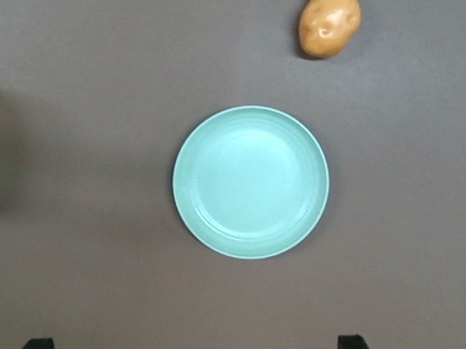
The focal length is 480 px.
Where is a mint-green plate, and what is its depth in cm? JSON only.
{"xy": [252, 182], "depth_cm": 62.2}
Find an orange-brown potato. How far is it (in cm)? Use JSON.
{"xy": [331, 12], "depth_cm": 54.9}
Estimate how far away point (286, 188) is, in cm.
62.3
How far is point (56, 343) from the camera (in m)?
0.67
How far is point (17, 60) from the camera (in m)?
0.61
